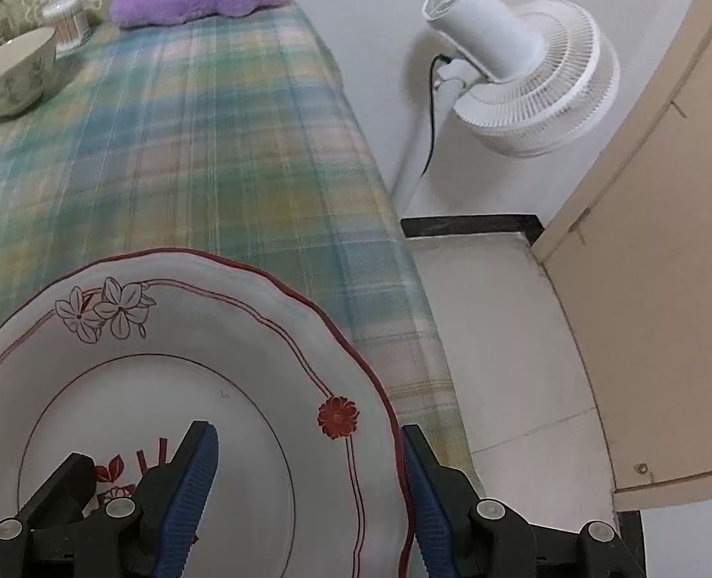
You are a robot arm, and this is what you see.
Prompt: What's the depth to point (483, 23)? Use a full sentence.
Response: From the viewpoint of this photo, point (483, 23) is 0.393 m away.

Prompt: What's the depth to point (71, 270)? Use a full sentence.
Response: From the viewpoint of this photo, point (71, 270) is 0.197 m away.

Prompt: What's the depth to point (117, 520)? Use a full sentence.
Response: From the viewpoint of this photo, point (117, 520) is 0.060 m away.

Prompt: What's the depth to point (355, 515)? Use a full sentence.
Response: From the viewpoint of this photo, point (355, 515) is 0.092 m away.

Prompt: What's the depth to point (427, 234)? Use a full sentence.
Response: From the viewpoint of this photo, point (427, 234) is 1.168 m away.

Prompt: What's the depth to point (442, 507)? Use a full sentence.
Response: From the viewpoint of this photo, point (442, 507) is 0.077 m away.

